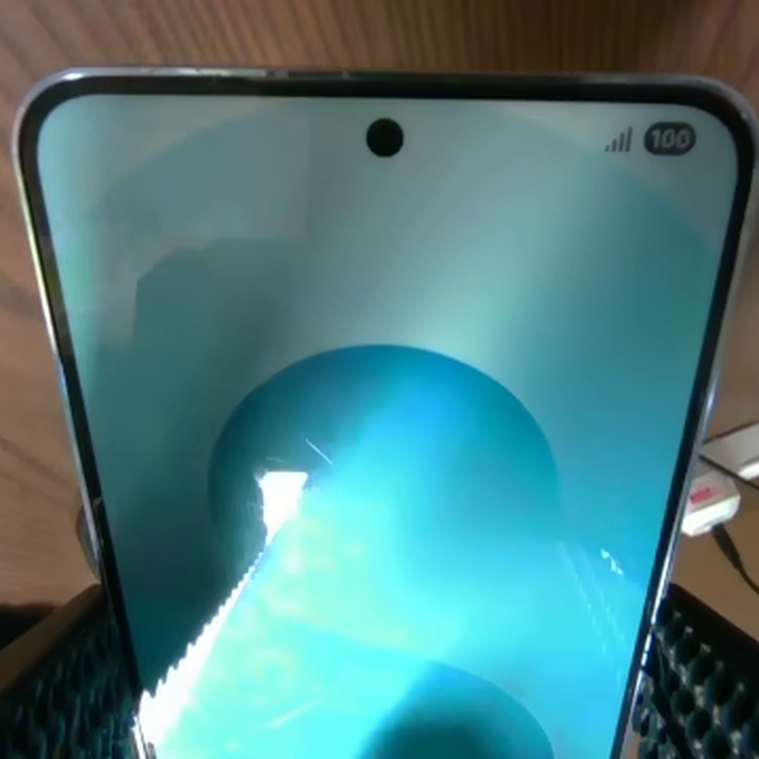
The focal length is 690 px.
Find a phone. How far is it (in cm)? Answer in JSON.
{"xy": [380, 422], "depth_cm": 7.6}
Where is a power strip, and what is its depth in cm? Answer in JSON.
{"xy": [745, 469], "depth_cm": 56.4}
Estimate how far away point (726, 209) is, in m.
0.066
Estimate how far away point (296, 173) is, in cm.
6.6
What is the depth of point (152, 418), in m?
0.077
